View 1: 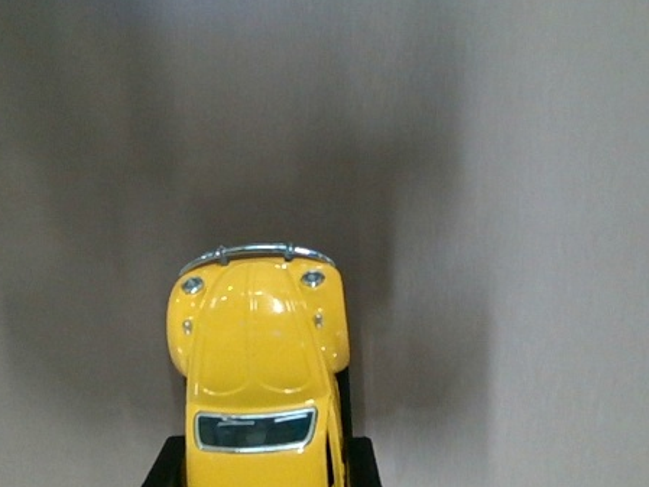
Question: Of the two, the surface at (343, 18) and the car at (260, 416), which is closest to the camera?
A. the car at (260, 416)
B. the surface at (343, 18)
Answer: A

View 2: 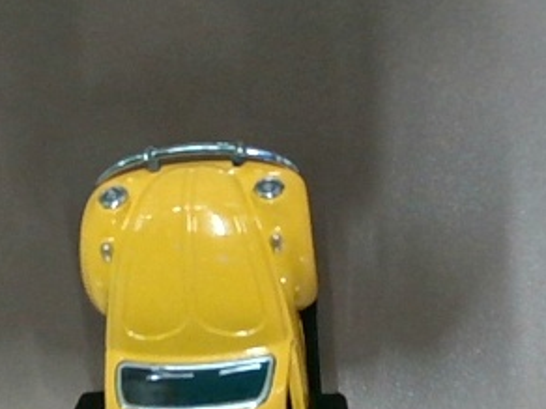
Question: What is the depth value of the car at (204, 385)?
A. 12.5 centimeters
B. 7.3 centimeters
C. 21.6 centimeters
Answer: A

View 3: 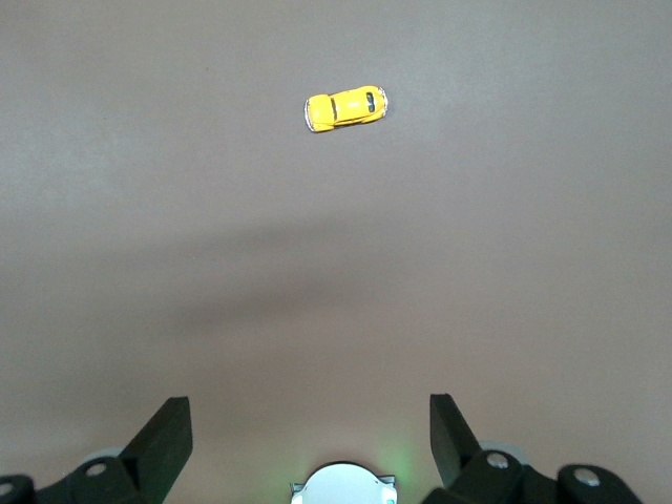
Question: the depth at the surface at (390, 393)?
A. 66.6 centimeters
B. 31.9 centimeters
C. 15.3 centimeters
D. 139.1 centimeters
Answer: A

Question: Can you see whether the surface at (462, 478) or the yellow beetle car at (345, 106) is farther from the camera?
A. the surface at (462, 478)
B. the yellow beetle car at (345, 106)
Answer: B

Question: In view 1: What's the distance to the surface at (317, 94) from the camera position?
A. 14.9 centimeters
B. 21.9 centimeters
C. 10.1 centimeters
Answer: A

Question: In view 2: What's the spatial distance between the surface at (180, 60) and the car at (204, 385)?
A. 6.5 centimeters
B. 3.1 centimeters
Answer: A

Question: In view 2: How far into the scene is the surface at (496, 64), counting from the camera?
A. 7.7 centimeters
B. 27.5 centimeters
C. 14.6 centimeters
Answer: C

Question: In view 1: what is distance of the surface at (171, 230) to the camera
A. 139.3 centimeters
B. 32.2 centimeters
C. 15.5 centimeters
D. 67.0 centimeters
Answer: C

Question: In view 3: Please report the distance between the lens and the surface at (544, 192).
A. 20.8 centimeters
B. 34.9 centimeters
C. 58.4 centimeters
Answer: C

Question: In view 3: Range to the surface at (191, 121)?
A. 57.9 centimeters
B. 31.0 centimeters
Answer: A

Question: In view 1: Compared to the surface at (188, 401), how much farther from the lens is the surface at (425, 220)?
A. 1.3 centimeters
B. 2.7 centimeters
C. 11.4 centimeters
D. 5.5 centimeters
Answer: B

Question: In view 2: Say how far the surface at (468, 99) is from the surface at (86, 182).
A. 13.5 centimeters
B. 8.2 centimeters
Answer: B

